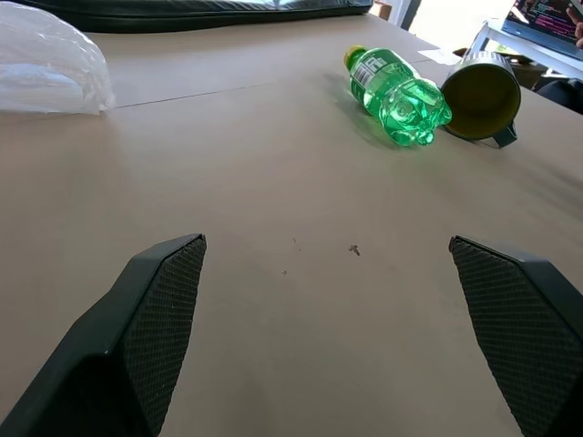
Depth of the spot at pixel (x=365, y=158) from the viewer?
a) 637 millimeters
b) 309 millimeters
b)
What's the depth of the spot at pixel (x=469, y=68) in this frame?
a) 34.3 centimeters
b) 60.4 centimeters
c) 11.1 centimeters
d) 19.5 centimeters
a)
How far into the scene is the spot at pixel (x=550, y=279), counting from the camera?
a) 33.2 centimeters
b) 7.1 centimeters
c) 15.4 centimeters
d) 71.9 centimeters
b)
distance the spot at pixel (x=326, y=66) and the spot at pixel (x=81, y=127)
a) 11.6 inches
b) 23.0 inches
a)
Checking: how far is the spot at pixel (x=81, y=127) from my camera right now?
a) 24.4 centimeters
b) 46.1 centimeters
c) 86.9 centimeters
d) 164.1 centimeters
a)
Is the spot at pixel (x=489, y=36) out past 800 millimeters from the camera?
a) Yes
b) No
a)
